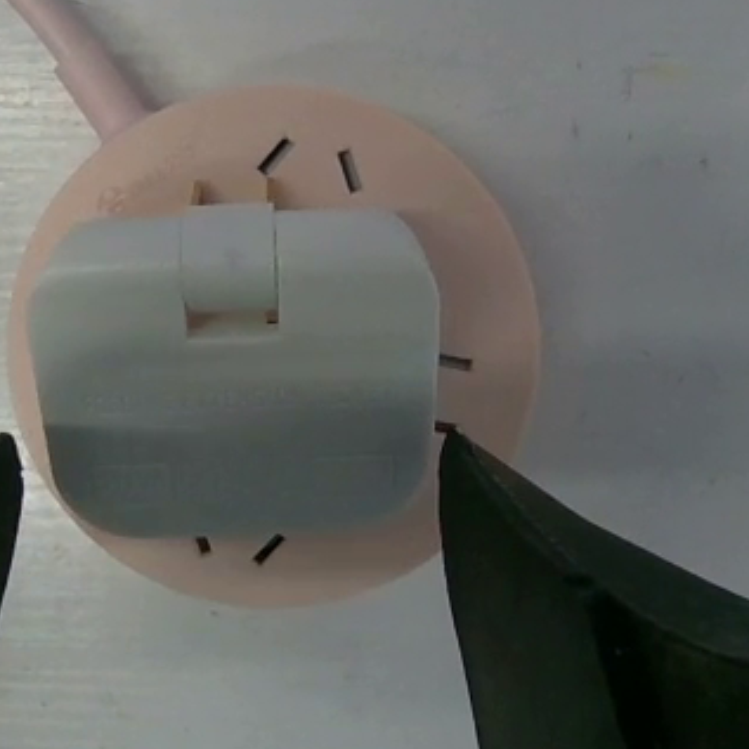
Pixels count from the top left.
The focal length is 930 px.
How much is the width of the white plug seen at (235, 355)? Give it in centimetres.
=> around 6 centimetres
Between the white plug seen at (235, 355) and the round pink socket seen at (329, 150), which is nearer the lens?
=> the white plug
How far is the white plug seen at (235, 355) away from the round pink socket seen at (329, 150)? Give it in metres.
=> around 0.05 metres
